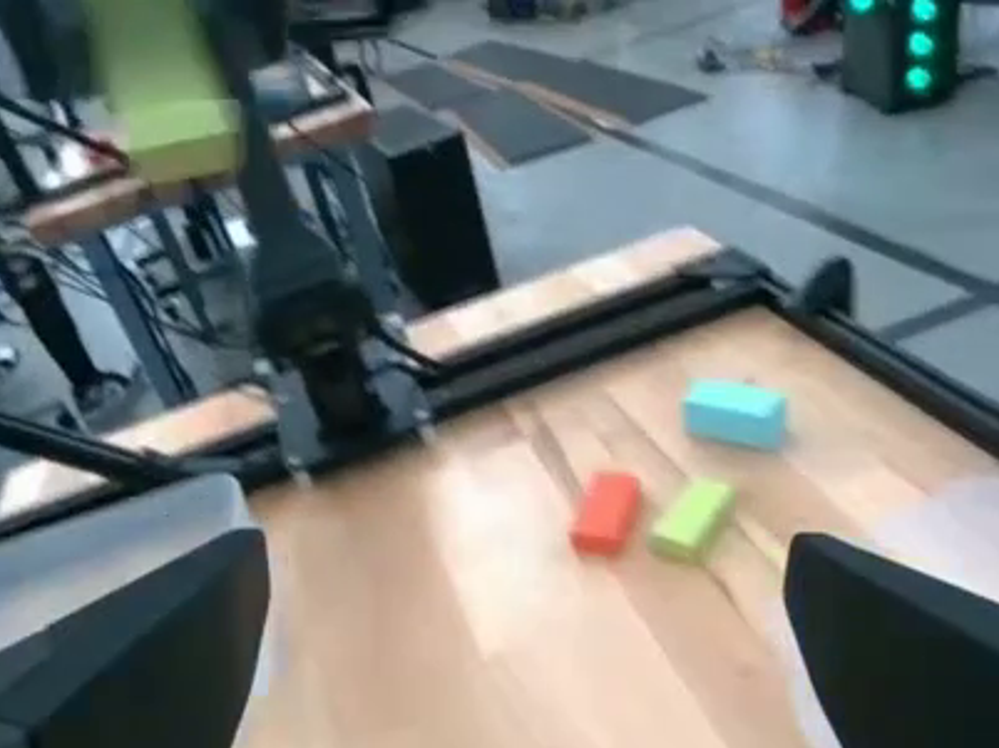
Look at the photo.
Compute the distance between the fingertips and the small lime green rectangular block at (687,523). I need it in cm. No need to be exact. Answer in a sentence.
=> Measured at the fingertips, my distance to the small lime green rectangular block at (687,523) is 40 cm.
